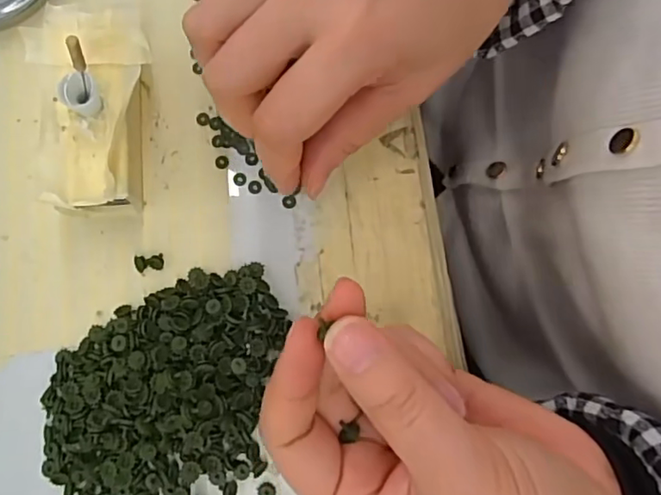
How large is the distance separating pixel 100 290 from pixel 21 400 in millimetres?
54

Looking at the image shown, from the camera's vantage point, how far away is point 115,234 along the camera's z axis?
0.23 metres

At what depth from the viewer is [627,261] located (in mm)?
231

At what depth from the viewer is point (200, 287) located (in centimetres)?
23.2

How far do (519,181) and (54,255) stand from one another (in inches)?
9.29

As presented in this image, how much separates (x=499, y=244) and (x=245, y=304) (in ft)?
0.55

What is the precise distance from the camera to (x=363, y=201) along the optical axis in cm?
25.4

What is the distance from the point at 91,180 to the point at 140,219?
3.7cm

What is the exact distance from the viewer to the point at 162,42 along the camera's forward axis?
0.24m

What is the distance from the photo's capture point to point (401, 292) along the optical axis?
0.25 m

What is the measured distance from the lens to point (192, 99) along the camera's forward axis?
24.4 cm

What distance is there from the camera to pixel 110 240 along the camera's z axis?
0.770 feet

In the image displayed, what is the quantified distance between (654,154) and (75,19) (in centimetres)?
22.3

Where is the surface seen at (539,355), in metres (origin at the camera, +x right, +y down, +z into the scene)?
(0.121, 0.063, 0.376)

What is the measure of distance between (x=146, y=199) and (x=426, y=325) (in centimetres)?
13.1

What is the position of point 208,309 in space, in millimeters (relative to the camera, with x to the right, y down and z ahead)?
(-51, 25, 229)

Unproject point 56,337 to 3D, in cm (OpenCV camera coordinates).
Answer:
(-11.6, 3.8, 22.7)

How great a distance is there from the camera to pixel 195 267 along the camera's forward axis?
0.788 feet
